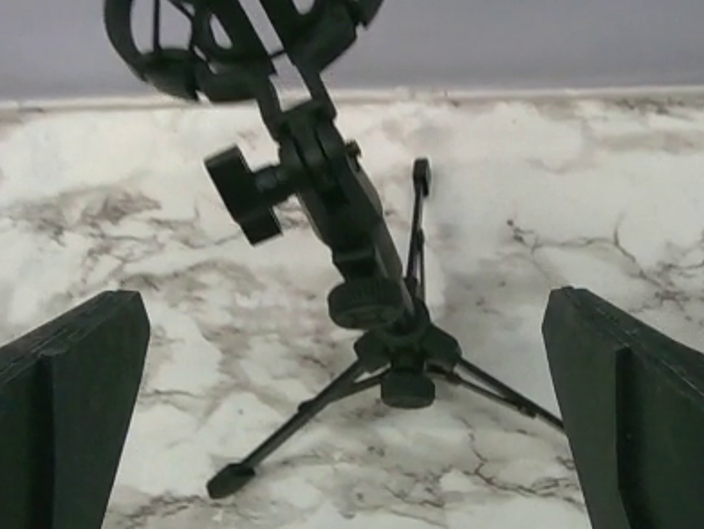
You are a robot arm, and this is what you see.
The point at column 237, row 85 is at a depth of 7.9 in.
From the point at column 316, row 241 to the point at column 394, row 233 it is 1.7 in.
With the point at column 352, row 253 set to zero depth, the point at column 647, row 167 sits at 6.3 in.
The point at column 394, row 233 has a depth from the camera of 15.0 in.
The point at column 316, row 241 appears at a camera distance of 15.4 in.
